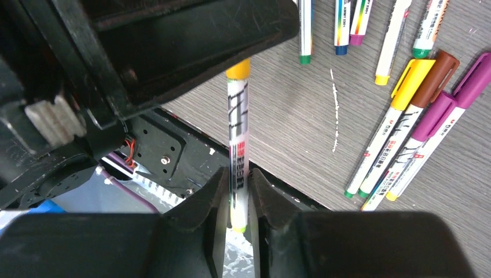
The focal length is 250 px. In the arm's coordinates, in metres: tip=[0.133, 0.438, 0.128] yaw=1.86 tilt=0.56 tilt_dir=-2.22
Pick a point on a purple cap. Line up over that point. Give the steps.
Purple cap: pixel (476, 80)
Going straight down, the gripper lands at: (237, 172)
Error right in the picture ≈ 0.142 m
Error up in the picture ≈ 0.045 m
Picture right, in the arm's axes = (cos(yaw), sin(yaw)) = (cos(1.86), sin(1.86)) = (-0.285, 0.958)
Picture up, in the arm's axes = (-sin(yaw), cos(yaw)) = (-0.958, -0.285)
Move = error right · picture right + error up · picture up = 0.142 · (-0.285, 0.958) + 0.045 · (-0.958, -0.285) = (-0.084, 0.123) m
New position = tip + move = (0.133, 0.438) + (-0.084, 0.123) = (0.049, 0.561) m
Distance to move = √((-0.084)² + 0.123²) = 0.149 m
Lined up before moving (within 0.02 m)? 0.149 ≥ 0.02, so no
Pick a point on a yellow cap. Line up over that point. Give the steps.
Yellow cap: pixel (418, 68)
Going straight down, the gripper lands at: (237, 172)
Error right in the picture ≈ 0.104 m
Error up in the picture ≈ 0.052 m
Picture right, in the arm's axes = (cos(yaw), sin(yaw)) = (cos(1.86), sin(1.86)) = (-0.285, 0.958)
Picture up, in the arm's axes = (-sin(yaw), cos(yaw)) = (-0.958, -0.285)
Move = error right · picture right + error up · picture up = 0.104 · (-0.285, 0.958) + 0.052 · (-0.958, -0.285) = (-0.079, 0.085) m
New position = tip + move = (0.133, 0.438) + (-0.079, 0.085) = (0.054, 0.523) m
Distance to move = √((-0.079)² + 0.085²) = 0.116 m
Lined up before moving (within 0.02 m)? 0.116 ≥ 0.02, so no
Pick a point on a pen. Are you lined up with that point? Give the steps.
Pen: pixel (237, 73)
Going straight down, the gripper lands at: (237, 172)
Error right in the picture ≈ 0.006 m
Error up in the picture ≈ 0.060 m
Picture right, in the arm's axes = (cos(yaw), sin(yaw)) = (cos(1.86), sin(1.86)) = (-0.285, 0.958)
Picture up, in the arm's axes = (-sin(yaw), cos(yaw)) = (-0.958, -0.285)
Move = error right · picture right + error up · picture up = 0.006 · (-0.285, 0.958) + 0.060 · (-0.958, -0.285) = (-0.059, -0.011) m
New position = tip + move = (0.133, 0.438) + (-0.059, -0.011) = (0.074, 0.427) m
Distance to move = √((-0.059)² + (-0.011)²) = 0.060 m
Lined up (within 0.02 m)? 0.060 ≥ 0.02, so no
